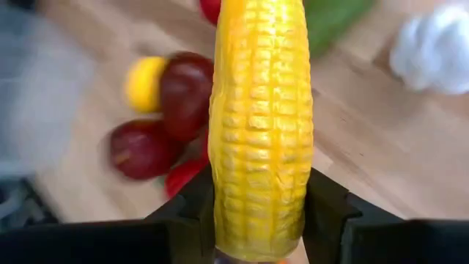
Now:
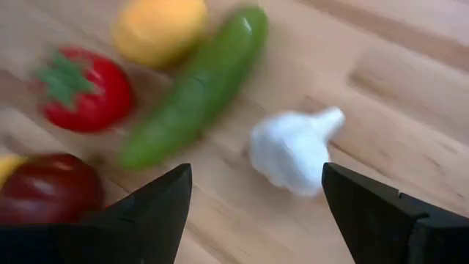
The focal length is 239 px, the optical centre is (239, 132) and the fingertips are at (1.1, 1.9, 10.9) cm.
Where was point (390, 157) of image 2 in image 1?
out of view
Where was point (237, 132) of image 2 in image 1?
[367, 40]
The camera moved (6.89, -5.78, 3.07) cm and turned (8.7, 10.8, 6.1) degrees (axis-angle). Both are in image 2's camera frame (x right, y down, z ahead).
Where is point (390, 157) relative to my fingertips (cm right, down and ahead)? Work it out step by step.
Match in image 1: out of view, so can't triangulate
Depth by eye: about 18.0 cm
Right of the camera: about 11.6 cm
Down from the camera: about 1.9 cm
Offset = (right, down, depth) - fingertips = (11.6, 1.9, 18.0) - (1.1, 1.9, 10.9) = (10.5, 0.0, 7.1) cm
Between the fingers? no
